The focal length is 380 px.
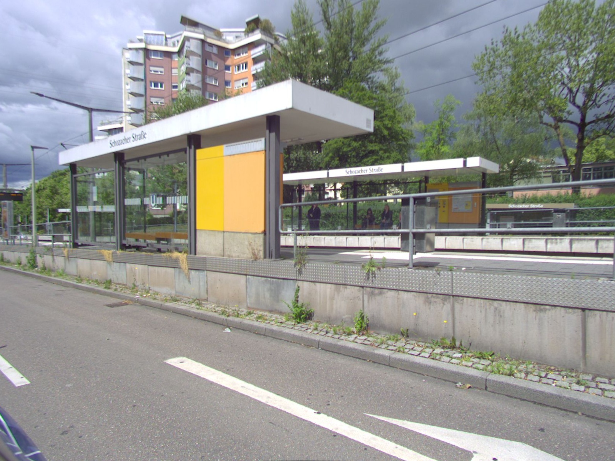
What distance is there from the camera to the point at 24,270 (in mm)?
14857

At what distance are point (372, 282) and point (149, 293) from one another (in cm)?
575

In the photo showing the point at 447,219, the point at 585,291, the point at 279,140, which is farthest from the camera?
the point at 447,219

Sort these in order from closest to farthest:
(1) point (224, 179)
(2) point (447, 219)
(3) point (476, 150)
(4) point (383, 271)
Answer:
(4) point (383, 271) → (1) point (224, 179) → (2) point (447, 219) → (3) point (476, 150)

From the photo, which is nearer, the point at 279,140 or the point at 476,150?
the point at 279,140

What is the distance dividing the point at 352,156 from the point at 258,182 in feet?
97.1

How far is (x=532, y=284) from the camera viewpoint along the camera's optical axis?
12.3 feet

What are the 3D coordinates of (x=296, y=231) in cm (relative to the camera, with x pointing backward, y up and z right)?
(-595, -1, -18)

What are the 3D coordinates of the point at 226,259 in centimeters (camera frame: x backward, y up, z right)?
(-696, -51, -147)

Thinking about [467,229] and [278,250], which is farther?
[278,250]

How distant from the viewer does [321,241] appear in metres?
16.9

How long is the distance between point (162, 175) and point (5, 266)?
45787 millimetres

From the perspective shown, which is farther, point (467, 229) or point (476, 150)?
point (476, 150)

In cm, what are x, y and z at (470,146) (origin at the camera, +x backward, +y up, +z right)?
(-3669, 775, 1552)

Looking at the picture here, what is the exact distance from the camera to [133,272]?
9.42 meters

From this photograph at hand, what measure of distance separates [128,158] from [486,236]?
1137cm

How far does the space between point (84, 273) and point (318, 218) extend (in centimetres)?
1052

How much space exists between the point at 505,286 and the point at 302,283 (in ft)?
9.18

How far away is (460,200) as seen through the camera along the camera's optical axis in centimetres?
1485

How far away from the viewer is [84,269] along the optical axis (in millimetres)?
11691

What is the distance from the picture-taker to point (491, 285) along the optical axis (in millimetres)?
4017

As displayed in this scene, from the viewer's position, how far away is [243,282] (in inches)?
261

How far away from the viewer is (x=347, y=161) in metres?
35.3
